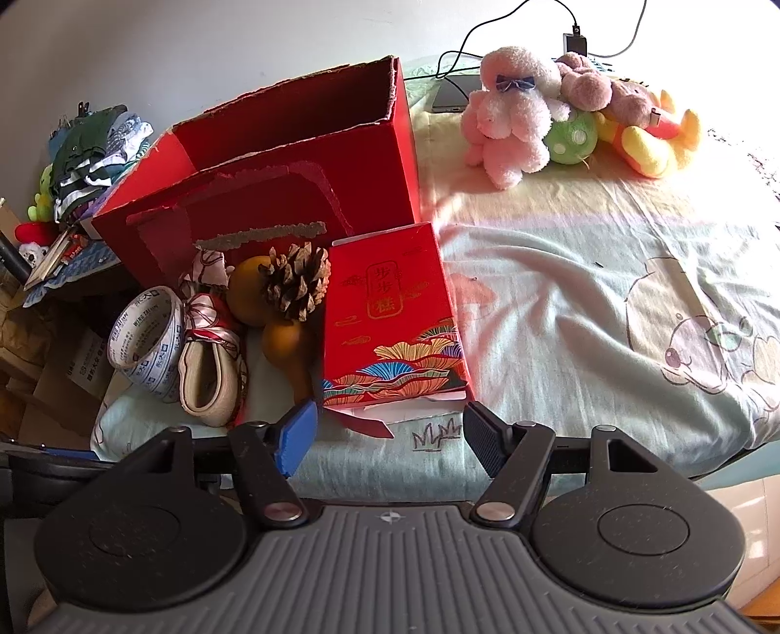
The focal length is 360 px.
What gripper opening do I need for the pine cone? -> Approximately 1.5 in.
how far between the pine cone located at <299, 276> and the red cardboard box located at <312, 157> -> Straight line: 3.0 in.
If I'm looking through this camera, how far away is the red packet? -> Looks like 7.7 in.
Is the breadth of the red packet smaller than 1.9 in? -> Nope.
